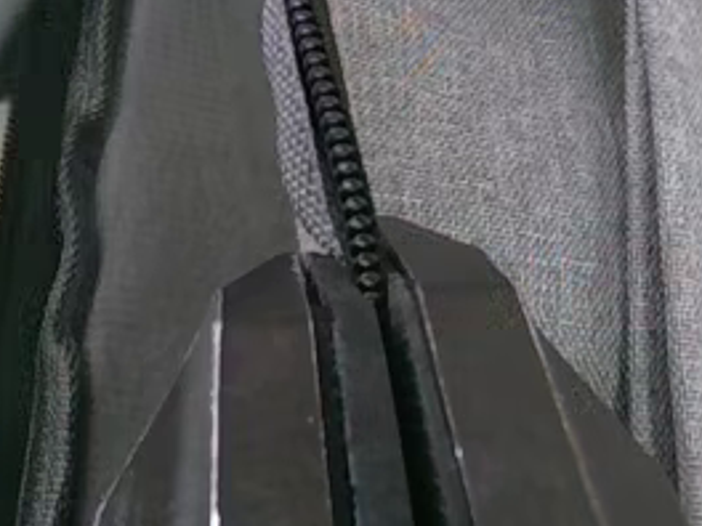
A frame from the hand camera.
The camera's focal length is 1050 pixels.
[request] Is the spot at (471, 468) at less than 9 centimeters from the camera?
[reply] yes
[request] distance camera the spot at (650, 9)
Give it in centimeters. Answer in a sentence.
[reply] The camera sees the spot at (650, 9) at a depth of 12.6 centimeters.
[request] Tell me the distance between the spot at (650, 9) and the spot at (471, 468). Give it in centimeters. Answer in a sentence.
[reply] Measured in 3D, the distance from the spot at (650, 9) to the spot at (471, 468) is 8.1 centimeters.
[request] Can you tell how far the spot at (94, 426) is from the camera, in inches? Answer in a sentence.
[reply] From the lens, the spot at (94, 426) is about 5.0 inches away.
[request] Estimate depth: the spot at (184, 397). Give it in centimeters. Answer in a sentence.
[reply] The spot at (184, 397) sits 6.8 centimeters from the camera.
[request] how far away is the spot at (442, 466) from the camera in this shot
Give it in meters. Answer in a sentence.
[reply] Along the camera's viewing axis, the spot at (442, 466) is 0.064 meters out.
